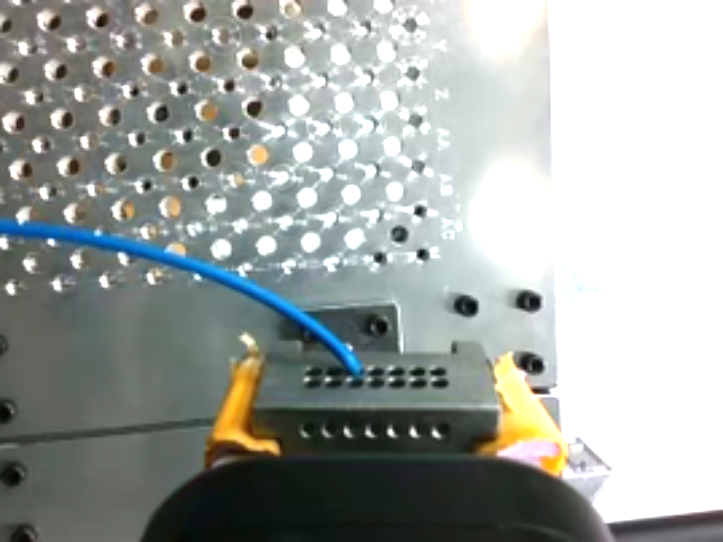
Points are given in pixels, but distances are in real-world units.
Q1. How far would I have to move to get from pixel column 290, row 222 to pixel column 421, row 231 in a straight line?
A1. 5.9 cm

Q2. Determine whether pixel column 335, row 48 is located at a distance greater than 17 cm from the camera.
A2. Yes

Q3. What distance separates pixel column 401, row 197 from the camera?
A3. 30.7 cm

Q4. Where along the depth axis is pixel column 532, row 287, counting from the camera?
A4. 31.6 cm

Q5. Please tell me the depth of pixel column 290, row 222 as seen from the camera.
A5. 30.4 cm

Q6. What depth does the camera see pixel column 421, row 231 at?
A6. 30.9 cm

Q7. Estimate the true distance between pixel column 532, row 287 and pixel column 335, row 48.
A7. 13.9 cm

